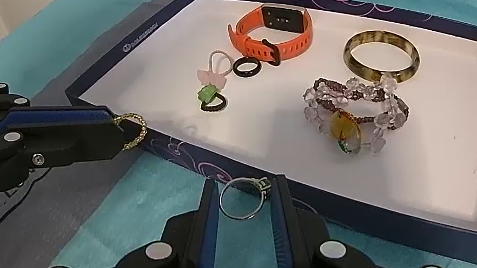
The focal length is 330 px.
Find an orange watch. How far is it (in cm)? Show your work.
Pixel: (280, 17)
Opposite edges: (237, 50), (309, 16)
Span in pixels = √((309 − 237)² + (50 − 16)²) = 80 px
True span ≈ 6.9 cm
Depth = focal length × true span / span in pixels = 330 × 6.9 / 80 = 28.5 cm
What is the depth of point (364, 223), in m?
0.144
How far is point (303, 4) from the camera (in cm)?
29.0
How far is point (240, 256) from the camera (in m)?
0.156
